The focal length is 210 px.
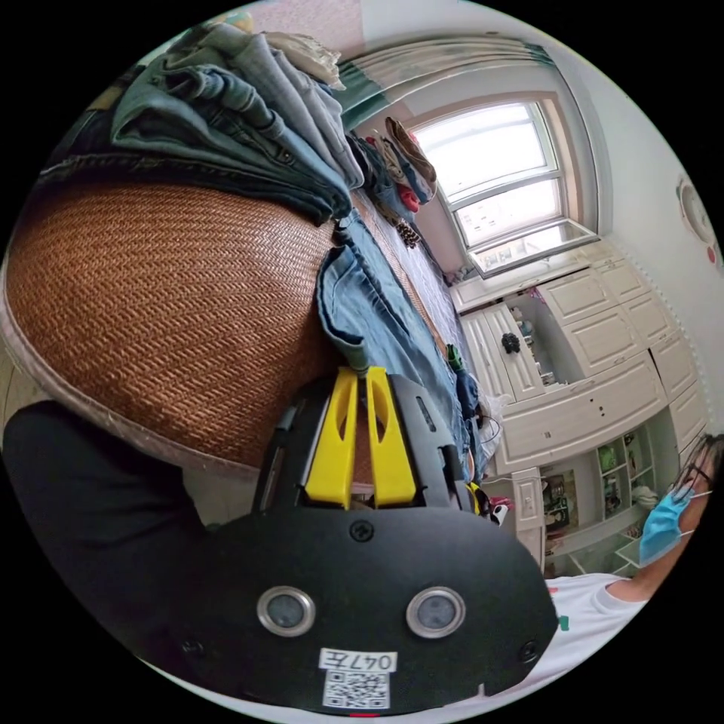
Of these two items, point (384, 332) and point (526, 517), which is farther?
point (526, 517)

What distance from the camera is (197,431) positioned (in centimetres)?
10.0

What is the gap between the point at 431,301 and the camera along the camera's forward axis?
1232 millimetres

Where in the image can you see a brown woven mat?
(167, 301)

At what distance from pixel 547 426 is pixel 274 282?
6.306 ft

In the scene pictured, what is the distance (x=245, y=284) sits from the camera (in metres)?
0.137

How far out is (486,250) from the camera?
2.263 meters

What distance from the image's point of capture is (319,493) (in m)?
0.061

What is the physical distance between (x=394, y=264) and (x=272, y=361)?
0.630 metres

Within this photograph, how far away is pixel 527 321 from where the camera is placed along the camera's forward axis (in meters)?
2.035

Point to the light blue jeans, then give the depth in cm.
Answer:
(377, 301), 33.8 cm

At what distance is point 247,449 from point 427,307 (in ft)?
3.364

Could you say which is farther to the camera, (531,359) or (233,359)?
(531,359)

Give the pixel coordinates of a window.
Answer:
(498, 172)

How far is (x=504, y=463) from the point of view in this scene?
52.34 inches

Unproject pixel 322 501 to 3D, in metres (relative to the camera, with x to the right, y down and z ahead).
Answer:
(-0.013, 0.044, 0.060)

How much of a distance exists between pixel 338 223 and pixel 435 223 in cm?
223.2

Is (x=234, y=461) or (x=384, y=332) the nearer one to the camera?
(x=234, y=461)

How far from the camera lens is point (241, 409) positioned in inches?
4.95

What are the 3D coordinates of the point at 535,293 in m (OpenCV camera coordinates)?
(1.806, -0.771, 1.724)
